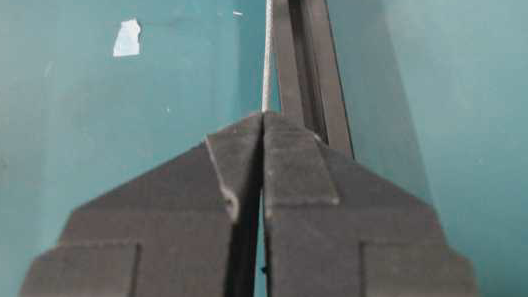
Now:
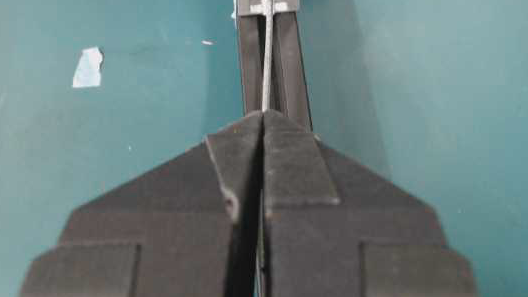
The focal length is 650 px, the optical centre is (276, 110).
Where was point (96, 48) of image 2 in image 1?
[134, 20]
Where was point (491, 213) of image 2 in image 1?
[511, 163]
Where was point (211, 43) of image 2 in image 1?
[240, 13]
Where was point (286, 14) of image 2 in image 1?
out of view
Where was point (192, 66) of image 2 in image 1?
[224, 35]
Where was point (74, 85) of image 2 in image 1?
[114, 54]
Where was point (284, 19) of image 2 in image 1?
out of view
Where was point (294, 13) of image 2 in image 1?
out of view
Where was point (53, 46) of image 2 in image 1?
[93, 19]
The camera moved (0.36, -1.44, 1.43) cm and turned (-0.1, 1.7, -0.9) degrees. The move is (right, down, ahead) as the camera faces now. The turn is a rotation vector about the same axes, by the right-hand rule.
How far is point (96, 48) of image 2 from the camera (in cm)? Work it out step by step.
In image 1: (134, 20)
Lens distortion: small
With the camera's turn undone = (134, 20) rotated by (0.1, -1.7, 0.9) degrees = (115, 16)
Shift in y = 16 - 48 = -32 px
Pixels from centre = 16 - 110 = -94 px
Depth = (focal length * move down - pixels from centre * move ahead) / shift = (650 * (-1.44) - (-94) * 1.43) / (-32) = (-936 - (-134.42)) / (-32) = -801.58 / (-32) = 25.0 cm
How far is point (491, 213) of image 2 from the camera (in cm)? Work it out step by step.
In image 1: (511, 163)
Lens distortion: small
With the camera's turn undone = (511, 163) rotated by (0.1, -1.7, 0.9) degrees = (489, 165)
Shift in y = 165 - 213 = -48 px
Pixels from centre = 165 - 110 = 55 px
Depth = (focal length * move down - pixels from centre * move ahead) / shift = (650 * (-1.44) - 55 * 1.43) / (-48) = (-936 - 78.65) / (-48) = -1014.65 / (-48) = 21.1 cm
